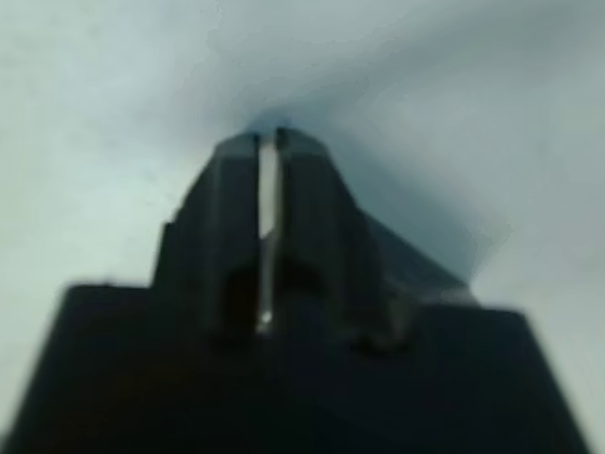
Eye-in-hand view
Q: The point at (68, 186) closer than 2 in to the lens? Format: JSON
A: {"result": false}
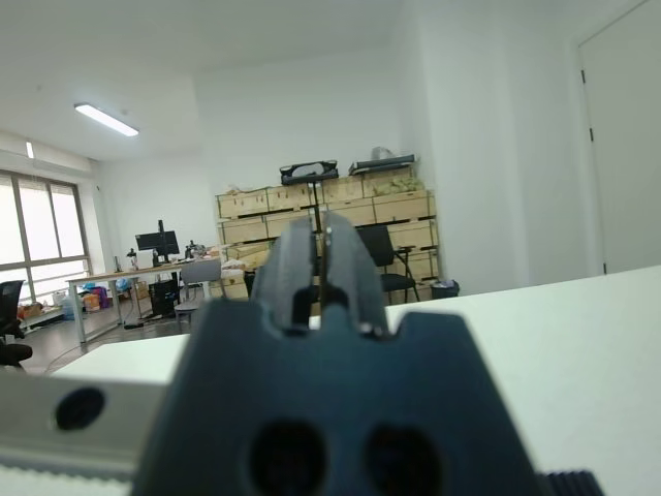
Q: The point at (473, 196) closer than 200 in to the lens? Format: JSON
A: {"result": true}
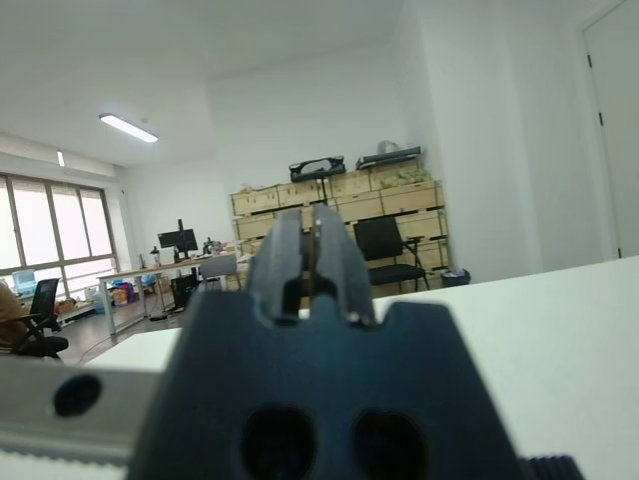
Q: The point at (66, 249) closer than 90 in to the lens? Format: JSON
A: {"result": false}
